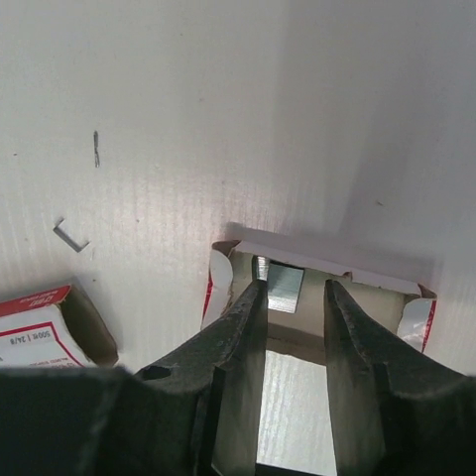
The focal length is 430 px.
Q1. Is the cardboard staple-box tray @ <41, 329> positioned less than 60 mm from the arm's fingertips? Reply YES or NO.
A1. NO

